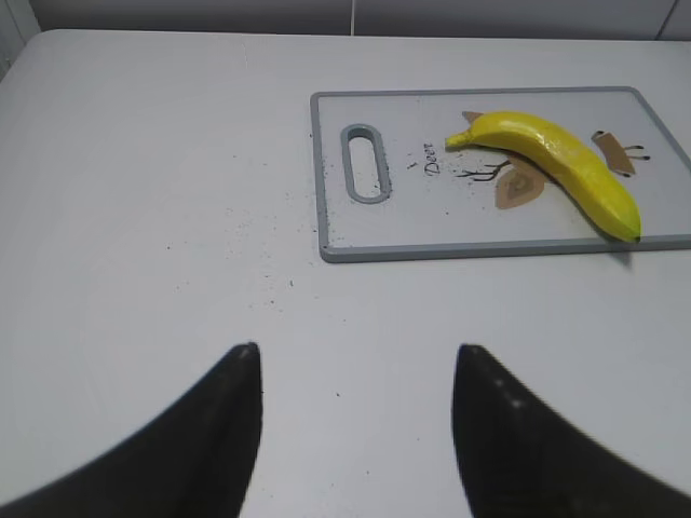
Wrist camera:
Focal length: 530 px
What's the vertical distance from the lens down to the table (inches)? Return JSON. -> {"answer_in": 13.1}
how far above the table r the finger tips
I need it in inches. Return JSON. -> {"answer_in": 8.7}
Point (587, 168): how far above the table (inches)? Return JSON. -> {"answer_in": 1.4}
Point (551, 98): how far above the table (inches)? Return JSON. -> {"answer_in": 0.0}
